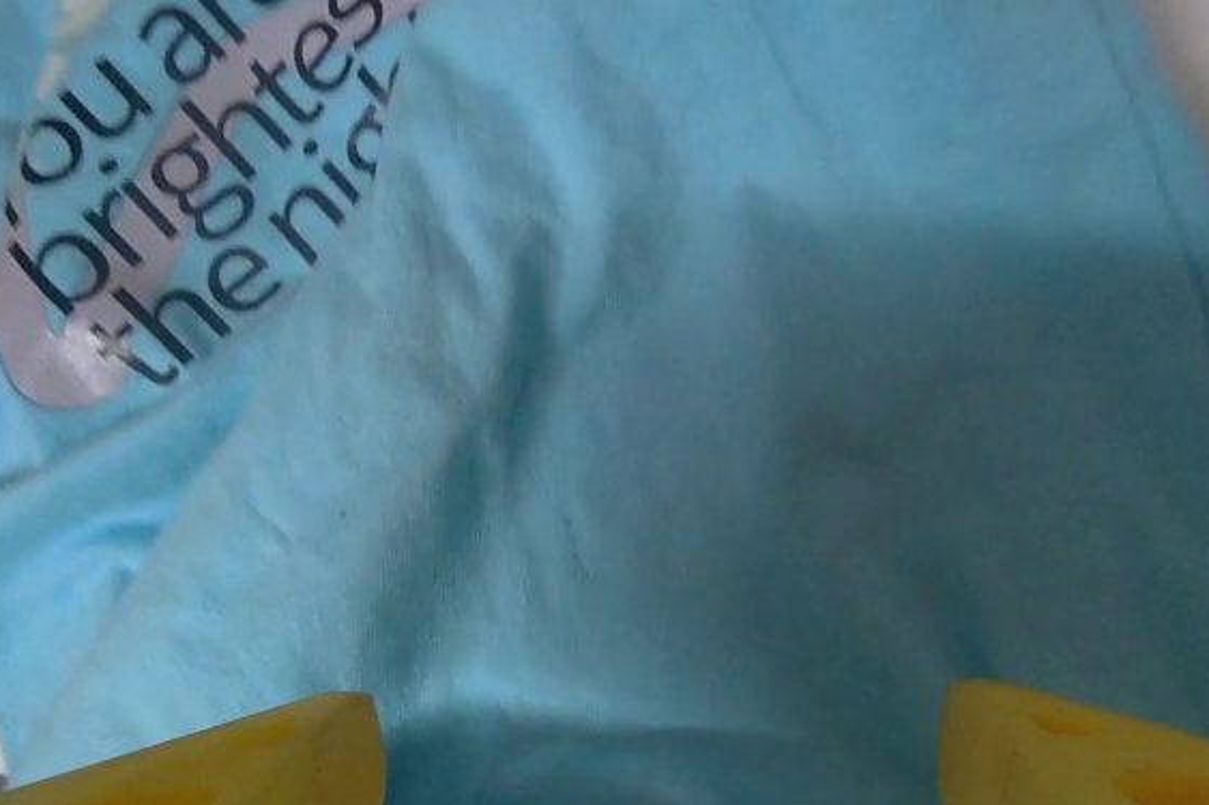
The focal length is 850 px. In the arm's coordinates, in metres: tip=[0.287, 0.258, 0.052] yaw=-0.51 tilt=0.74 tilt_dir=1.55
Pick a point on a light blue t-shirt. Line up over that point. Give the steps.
Light blue t-shirt: pixel (767, 456)
Where the gripper would land: (753, 690)
Gap right in the picture ≈ 0.003 m
Gap up in the picture ≈ 0.035 m
Picture right, in the arm's axes = (cos(yaw), sin(yaw)) = (cos(-0.51), sin(-0.51)) = (0.873, -0.488)
Picture up, in the arm's axes = (-sin(yaw), cos(yaw)) = (0.488, 0.873)
Move = gap right · picture right + gap up · picture up = 0.003 · (0.873, -0.488) + 0.035 · (0.488, 0.873) = (0.020, 0.029) m
New position = tip + move = (0.287, 0.258) + (0.020, 0.029) = (0.307, 0.287) m
Length of the move = √(0.020² + 0.029²) = 0.035 m
Lined up before the move (within 0.02 m)? 0.035 ≥ 0.02, so no
